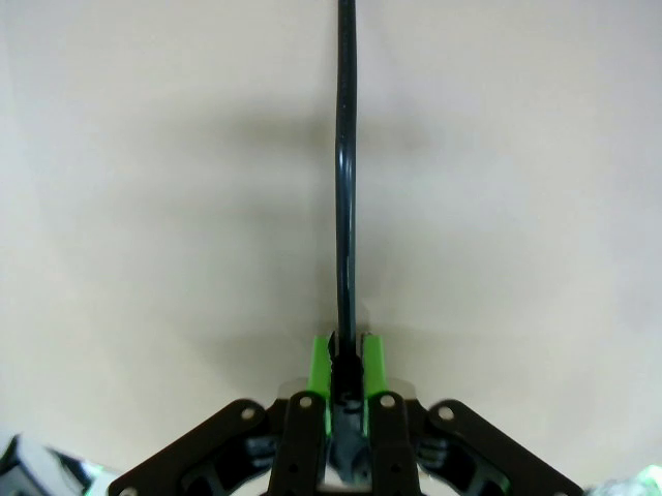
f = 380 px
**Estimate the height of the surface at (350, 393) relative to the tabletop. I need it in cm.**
3.5 centimeters

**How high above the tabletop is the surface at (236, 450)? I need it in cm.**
7.3 centimeters

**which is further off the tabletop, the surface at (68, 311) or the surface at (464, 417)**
the surface at (464, 417)

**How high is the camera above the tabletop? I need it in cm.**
14.5 centimeters

